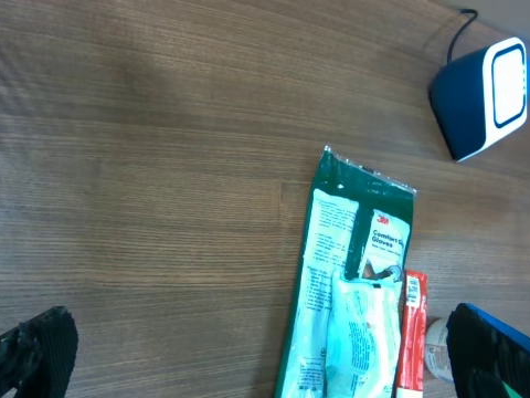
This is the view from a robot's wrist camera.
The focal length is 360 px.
Estimate how far the teal foil pouch at pixel (361, 202) sits to the left or right of the gripper tips.
[a] 4.0 inches to the right
[b] 4.0 inches to the left
[a] 4.0 inches to the right
how far do I still have to push forward to be even with the teal foil pouch at pixel (361, 202)
[a] 10.3 inches
[b] 15.1 inches
[a] 10.3 inches
